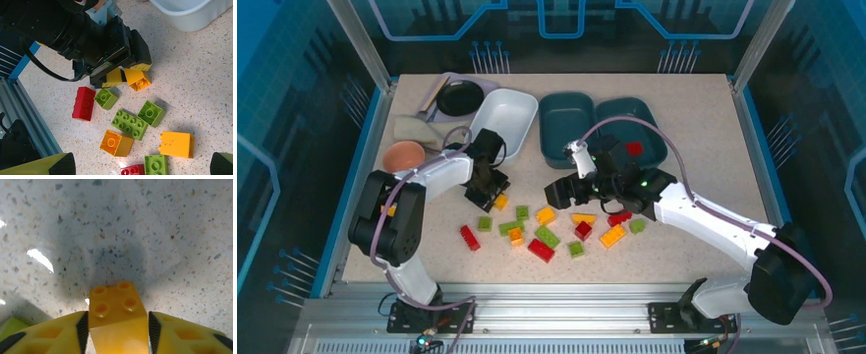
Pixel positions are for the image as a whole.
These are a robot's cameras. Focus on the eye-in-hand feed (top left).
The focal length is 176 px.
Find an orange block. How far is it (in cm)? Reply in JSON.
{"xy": [176, 144], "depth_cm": 23.2}
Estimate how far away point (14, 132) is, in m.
0.436
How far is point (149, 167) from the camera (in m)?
0.261
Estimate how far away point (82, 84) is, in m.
0.396
